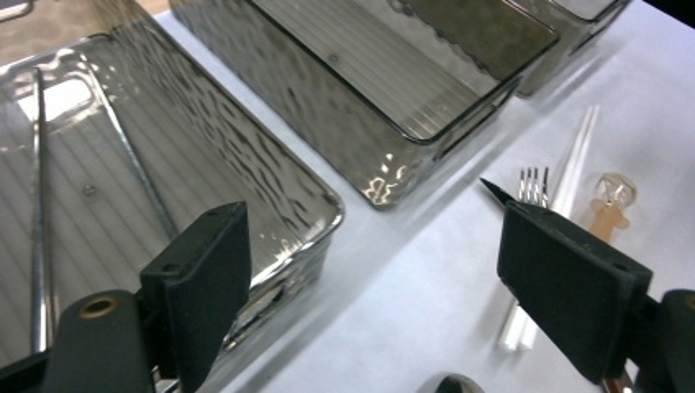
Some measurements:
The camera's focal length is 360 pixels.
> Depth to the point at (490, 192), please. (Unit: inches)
Its depth is about 10.1 in.
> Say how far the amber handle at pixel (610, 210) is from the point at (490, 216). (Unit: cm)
Estimated: 8.1 cm.
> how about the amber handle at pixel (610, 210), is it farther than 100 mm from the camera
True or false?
True
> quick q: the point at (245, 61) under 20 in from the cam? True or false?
True
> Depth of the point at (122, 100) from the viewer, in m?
Depth: 0.246 m.
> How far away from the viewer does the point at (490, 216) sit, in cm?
I'd say 24.6 cm.
